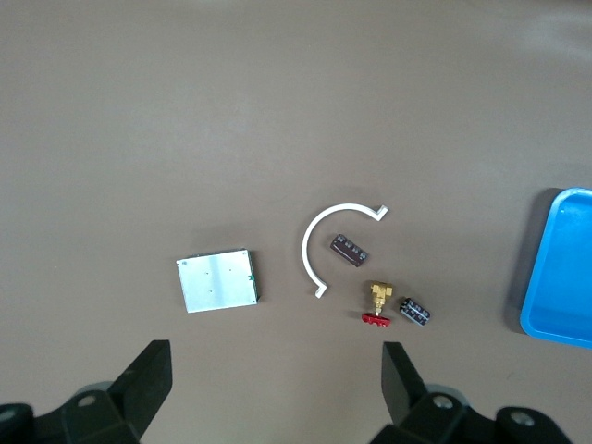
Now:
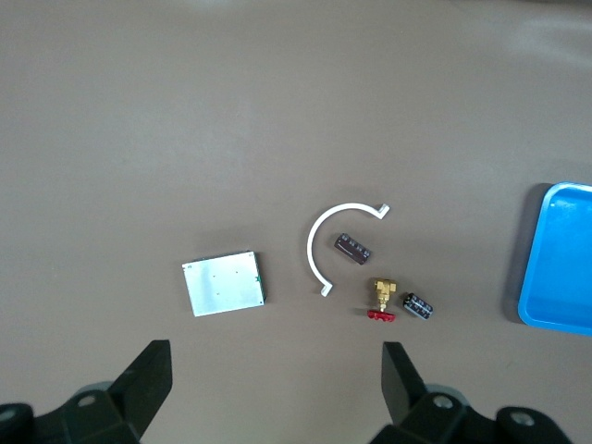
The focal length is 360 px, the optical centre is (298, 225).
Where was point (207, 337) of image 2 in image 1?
[201, 333]
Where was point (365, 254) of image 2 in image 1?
[361, 257]
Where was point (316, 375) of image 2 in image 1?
[309, 376]
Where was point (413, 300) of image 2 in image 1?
[410, 305]
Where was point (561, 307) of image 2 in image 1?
[566, 319]
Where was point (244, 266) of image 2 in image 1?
[238, 264]
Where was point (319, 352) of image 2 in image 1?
[312, 354]
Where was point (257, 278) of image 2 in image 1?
[250, 277]
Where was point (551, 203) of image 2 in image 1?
[561, 210]
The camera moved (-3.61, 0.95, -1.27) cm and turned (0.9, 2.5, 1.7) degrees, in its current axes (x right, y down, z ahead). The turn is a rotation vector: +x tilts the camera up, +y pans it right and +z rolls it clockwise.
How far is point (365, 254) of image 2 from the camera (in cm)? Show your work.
Match in image 1: (361, 257)
Lens distortion: small
With the camera's turn undone = (361, 257) rotated by (-0.9, -2.5, -1.7) degrees = (346, 261)
Parallax in x = 346 - 365 = -19 px
Pixels from centre = 346 - 298 = 48 px
Depth = (focal length * move right - pixels from centre * move ahead) / parallax = (360 * (-3.61) - 48 * (-1.27)) / (-19) = (-1299.6 - (-60.96)) / (-19) = -1238.64 / (-19) = 65.2 cm
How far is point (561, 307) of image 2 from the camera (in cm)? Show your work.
Match in image 1: (566, 319)
Lens distortion: small
With the camera's turn undone = (566, 319) rotated by (-0.9, -2.5, -1.7) degrees = (546, 315)
Parallax in x = 546 - 561 = -15 px
Pixels from centre = 546 - 298 = 248 px
Depth = (focal length * move right - pixels from centre * move ahead) / parallax = (360 * (-3.61) - 248 * (-1.27)) / (-15) = (-1299.6 - (-314.96)) / (-15) = -984.64 / (-15) = 65.6 cm
